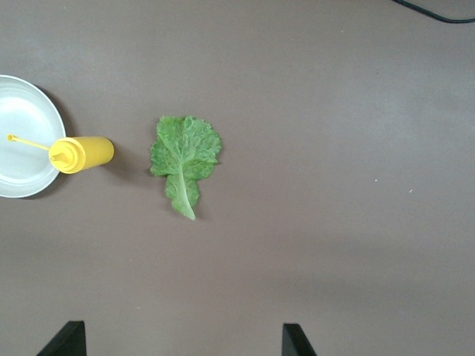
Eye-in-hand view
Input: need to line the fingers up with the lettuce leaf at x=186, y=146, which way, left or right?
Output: left
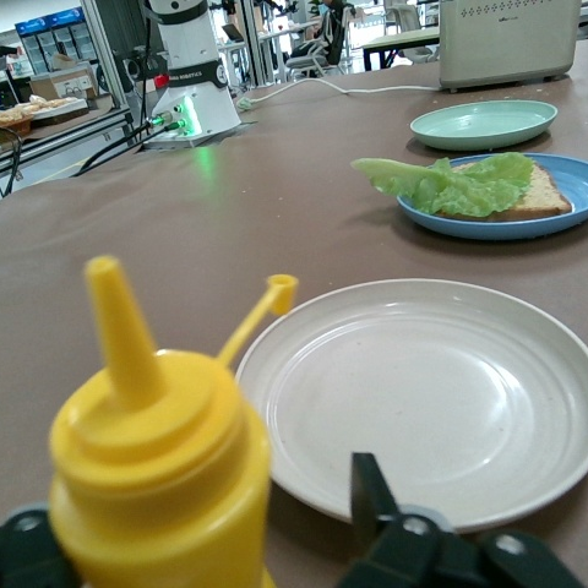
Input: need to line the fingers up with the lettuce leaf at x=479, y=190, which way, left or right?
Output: right
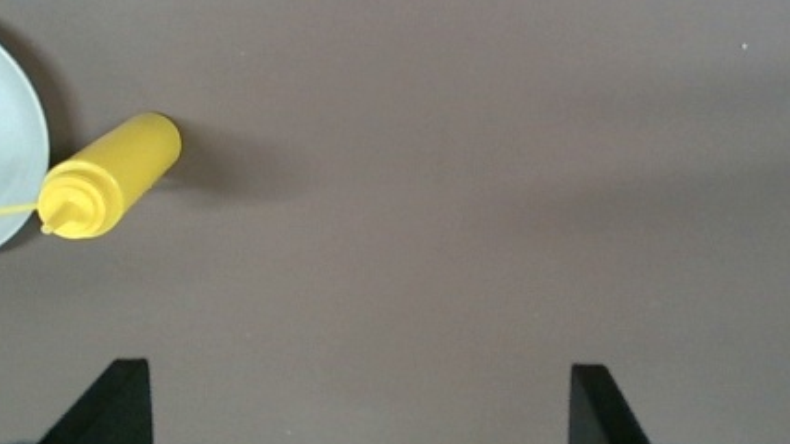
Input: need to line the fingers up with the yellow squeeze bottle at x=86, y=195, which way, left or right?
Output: left
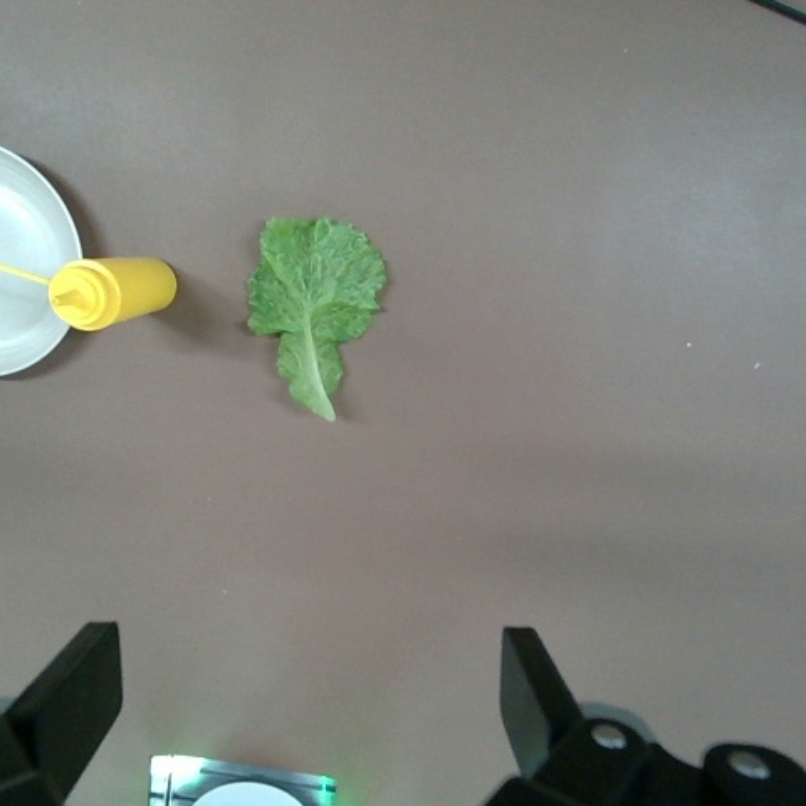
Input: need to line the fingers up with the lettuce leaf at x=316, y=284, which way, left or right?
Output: left
